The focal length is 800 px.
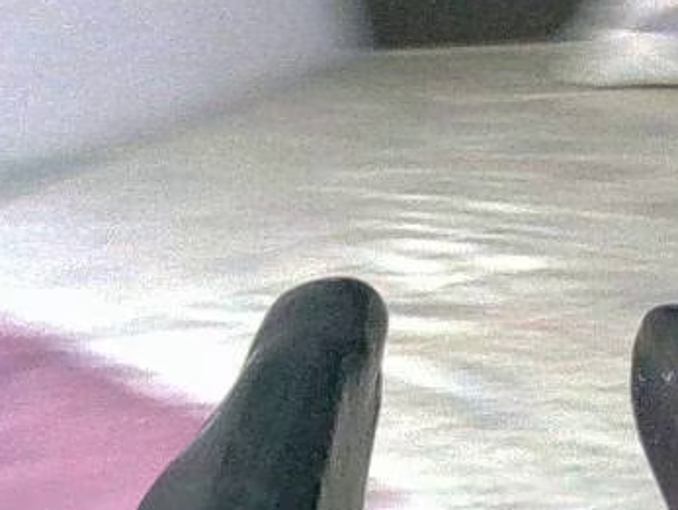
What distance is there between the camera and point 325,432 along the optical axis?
0.223 feet

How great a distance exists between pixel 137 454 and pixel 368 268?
29.2cm

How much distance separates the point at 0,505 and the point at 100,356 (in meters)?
0.22

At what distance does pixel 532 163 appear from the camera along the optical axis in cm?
85.7

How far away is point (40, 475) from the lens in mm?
485

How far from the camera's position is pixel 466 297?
61.1 cm

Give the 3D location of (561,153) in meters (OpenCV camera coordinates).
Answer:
(0.249, -0.114, 0.870)

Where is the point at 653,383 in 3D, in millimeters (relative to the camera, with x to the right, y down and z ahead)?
(38, 16, 91)

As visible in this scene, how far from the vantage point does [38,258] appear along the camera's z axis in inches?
37.77

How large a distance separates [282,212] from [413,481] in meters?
0.52

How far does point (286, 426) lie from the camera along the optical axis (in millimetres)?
67

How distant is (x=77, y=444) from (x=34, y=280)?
42.9 centimetres

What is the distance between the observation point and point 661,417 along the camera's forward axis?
8.9 cm

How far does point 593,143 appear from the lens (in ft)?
2.87

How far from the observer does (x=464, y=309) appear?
595mm

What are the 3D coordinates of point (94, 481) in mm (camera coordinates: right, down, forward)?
(-133, 126, 463)
